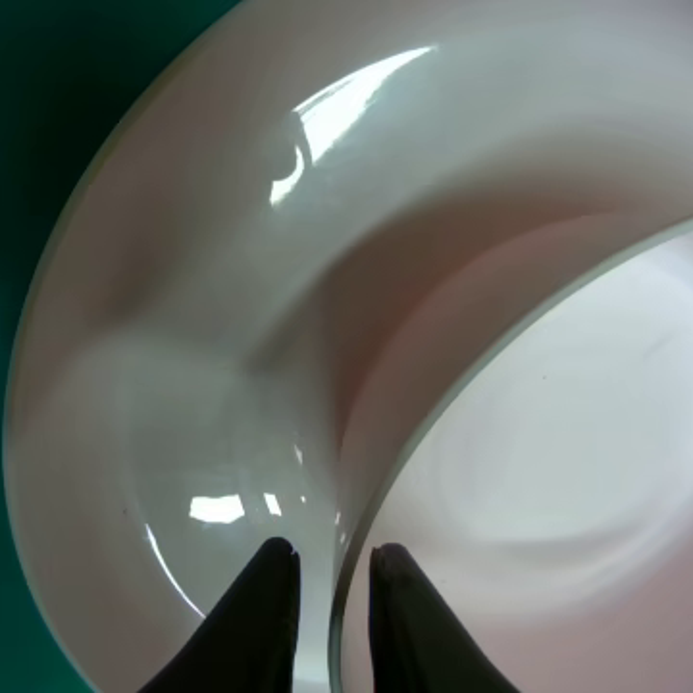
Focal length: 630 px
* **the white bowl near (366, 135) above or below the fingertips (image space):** Above.
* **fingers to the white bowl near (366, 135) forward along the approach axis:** 43 mm.
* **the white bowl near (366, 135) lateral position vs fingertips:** Right by 6 mm.
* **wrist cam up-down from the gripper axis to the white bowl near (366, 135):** Up by 57 mm.
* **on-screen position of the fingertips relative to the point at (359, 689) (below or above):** Above.
